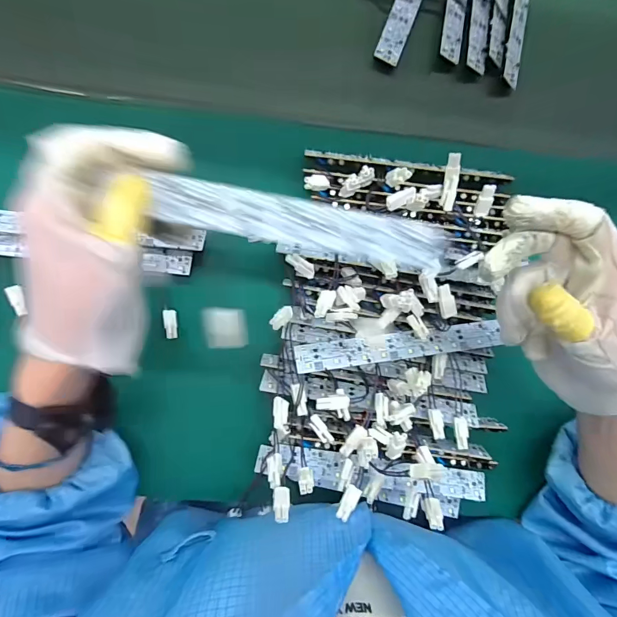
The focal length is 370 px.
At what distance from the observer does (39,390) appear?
22.4cm

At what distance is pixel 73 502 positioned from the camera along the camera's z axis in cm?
25.2

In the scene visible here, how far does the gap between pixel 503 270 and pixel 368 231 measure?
8.7cm

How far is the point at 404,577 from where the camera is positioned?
206 millimetres

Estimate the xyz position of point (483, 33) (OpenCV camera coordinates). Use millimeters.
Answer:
(173, -271, 378)

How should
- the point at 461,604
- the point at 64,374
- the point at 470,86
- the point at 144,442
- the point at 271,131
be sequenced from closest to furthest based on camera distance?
the point at 461,604 < the point at 64,374 < the point at 144,442 < the point at 470,86 < the point at 271,131

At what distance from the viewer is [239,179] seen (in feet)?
1.748

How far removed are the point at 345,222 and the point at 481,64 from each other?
297 mm

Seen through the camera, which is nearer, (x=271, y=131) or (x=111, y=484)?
(x=111, y=484)

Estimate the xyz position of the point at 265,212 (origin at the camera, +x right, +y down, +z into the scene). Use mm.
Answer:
(-24, -53, 208)

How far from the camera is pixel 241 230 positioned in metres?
0.212

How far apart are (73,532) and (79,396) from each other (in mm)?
119

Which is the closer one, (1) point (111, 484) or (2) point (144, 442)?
(1) point (111, 484)

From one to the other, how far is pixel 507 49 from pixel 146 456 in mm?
528

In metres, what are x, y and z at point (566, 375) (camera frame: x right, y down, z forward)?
(0.177, 0.047, 0.252)

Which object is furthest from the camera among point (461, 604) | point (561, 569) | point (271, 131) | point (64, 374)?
point (271, 131)

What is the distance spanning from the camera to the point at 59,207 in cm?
18.1

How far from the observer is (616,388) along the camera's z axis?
0.735 feet

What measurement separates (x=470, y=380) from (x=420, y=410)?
0.063m

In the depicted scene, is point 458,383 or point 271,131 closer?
point 458,383

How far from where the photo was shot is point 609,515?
284mm

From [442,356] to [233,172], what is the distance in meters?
0.380

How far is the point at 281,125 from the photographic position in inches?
20.49
